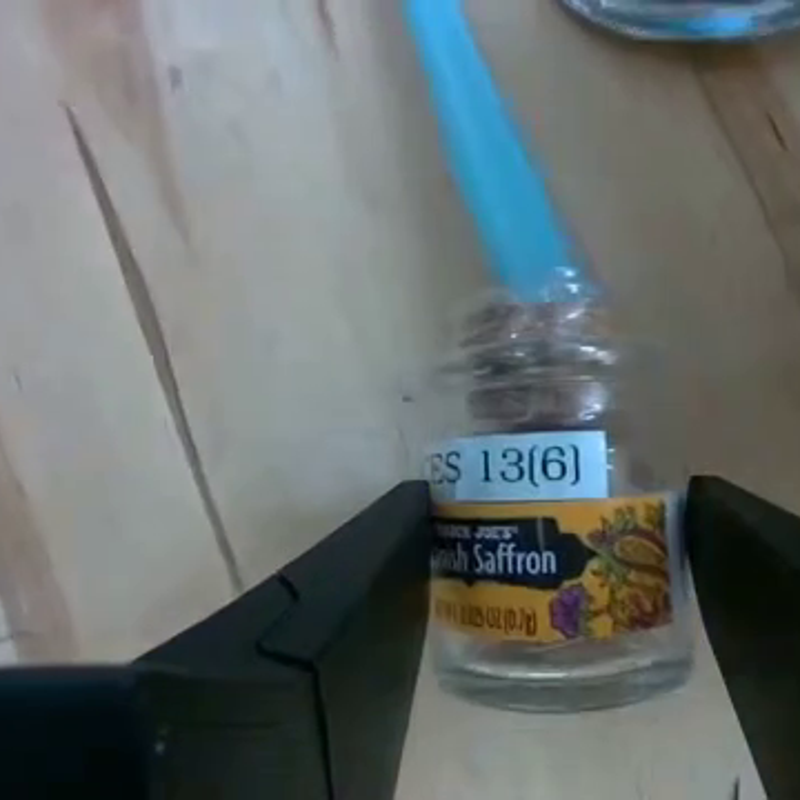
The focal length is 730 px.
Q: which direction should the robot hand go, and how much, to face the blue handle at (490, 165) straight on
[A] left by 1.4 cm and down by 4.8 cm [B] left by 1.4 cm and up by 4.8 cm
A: B
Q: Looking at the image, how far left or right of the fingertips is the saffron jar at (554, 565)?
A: Left by 0.4 cm
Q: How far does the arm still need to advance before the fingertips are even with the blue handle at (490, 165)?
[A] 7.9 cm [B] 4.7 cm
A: B
